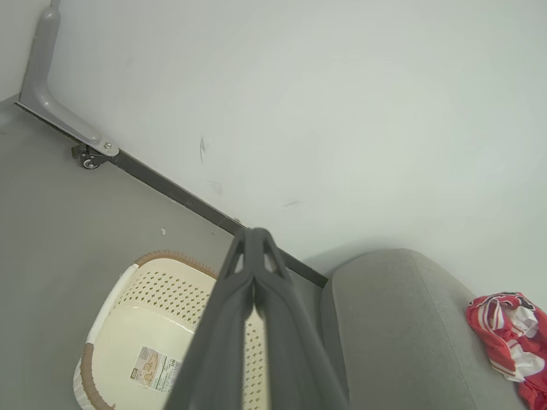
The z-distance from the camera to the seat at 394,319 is 58 cm.
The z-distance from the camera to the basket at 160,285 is 46 cm.
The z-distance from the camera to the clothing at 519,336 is 53 cm.
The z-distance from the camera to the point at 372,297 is 64 cm.
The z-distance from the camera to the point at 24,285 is 38 cm.
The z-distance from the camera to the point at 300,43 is 46 cm.
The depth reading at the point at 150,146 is 60 cm.
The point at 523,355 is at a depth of 53 cm.
